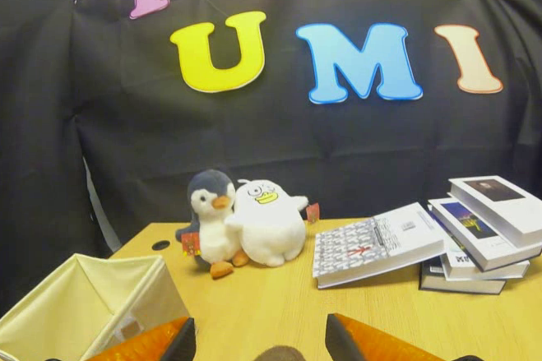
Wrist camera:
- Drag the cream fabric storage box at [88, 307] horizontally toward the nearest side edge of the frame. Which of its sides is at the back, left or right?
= right
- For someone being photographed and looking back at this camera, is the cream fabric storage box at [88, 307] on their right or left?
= right
